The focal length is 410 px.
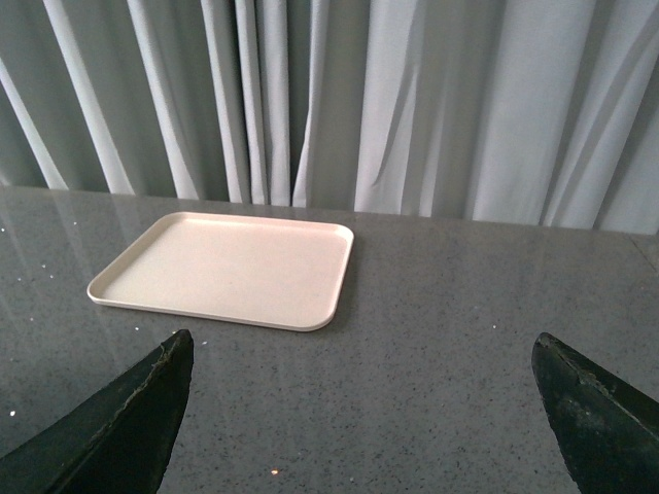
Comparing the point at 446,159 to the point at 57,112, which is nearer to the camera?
the point at 446,159

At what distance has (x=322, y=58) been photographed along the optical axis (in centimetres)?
55.2

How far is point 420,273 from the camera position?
0.536m

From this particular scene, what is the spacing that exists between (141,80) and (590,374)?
2.394 ft

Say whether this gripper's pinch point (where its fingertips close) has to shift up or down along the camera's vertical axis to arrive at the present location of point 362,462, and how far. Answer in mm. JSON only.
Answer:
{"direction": "down", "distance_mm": 144}

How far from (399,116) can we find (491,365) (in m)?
0.346

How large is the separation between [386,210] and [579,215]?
0.289 m

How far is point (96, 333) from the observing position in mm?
445

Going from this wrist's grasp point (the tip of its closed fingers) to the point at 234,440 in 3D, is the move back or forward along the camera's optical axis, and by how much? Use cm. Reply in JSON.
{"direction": "forward", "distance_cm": 23.7}

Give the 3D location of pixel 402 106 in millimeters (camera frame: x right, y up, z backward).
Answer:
(98, 197, -554)

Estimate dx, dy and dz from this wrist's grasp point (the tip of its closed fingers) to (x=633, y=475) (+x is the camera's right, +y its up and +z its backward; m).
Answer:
(0.045, -0.017, 0.029)

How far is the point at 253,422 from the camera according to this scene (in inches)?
13.87

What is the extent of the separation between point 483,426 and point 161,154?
2.138ft

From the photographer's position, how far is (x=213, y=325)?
45.4cm

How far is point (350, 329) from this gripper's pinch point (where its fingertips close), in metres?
0.354

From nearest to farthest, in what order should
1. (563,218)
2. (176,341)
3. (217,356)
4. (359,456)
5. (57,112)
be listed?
1. (176,341)
2. (359,456)
3. (217,356)
4. (563,218)
5. (57,112)

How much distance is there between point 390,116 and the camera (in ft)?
1.852

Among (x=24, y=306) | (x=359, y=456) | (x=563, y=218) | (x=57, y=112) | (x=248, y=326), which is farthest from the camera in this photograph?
(x=57, y=112)

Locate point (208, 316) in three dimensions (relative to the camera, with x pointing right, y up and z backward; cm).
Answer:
(-13.6, -7.2, -45.8)

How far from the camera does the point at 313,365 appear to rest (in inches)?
15.94

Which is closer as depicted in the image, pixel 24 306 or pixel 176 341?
pixel 176 341

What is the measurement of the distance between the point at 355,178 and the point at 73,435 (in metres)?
0.633

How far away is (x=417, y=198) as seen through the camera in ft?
2.150

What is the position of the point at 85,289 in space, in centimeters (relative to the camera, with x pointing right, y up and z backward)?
(-30.6, -4.8, -51.1)

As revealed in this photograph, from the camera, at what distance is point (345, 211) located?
68.7cm
